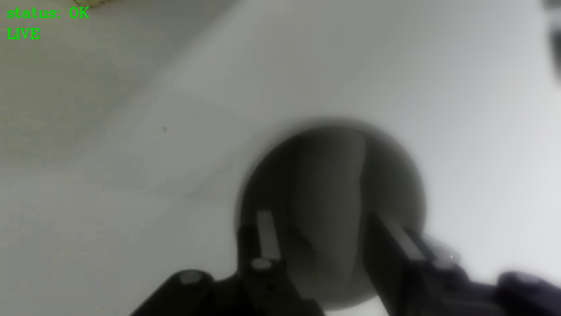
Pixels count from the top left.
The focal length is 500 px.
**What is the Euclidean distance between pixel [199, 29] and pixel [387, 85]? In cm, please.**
10.9

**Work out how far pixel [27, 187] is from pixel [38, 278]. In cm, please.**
5.3

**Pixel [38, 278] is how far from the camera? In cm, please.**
27.0

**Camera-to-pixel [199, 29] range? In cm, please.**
27.0

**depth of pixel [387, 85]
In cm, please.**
29.0

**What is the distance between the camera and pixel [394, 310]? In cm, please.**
14.4

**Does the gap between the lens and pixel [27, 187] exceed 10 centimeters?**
yes

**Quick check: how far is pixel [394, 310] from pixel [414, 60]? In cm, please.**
18.1

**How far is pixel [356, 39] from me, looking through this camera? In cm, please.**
28.5

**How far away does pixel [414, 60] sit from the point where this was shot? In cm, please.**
29.1

